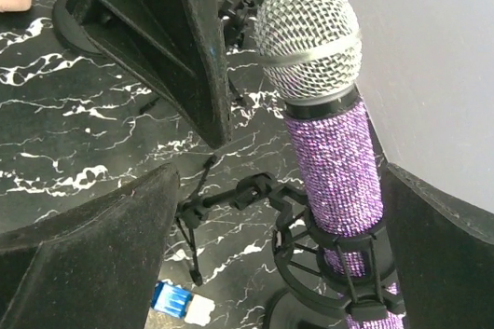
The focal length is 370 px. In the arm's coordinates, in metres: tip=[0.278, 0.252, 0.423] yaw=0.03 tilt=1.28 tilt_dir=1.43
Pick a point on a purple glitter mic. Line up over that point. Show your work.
Purple glitter mic: pixel (307, 31)
Spot straight below the gripper: (129, 234)
Gap right in the image ~ 0.005 m
Gap up in the image ~ 0.058 m
Image right, in the arm's axes = (cos(yaw), sin(yaw)) = (cos(0.03), sin(0.03)) = (1.000, 0.030)
Image up, in the arm's axes = (-sin(yaw), cos(yaw)) = (-0.030, 1.000)
Move = gap right * image right + gap up * image up = 0.005 * (1.000, 0.030) + 0.058 * (-0.030, 1.000) = (0.003, 0.058) m
Goal = tip + move = (0.278, 0.252) + (0.003, 0.058) = (0.281, 0.310) m
Distance to move = sqrt(0.003**2 + 0.058**2) = 0.058 m
Lined up already (within 0.02 m)? 0.058 >= 0.02, so no
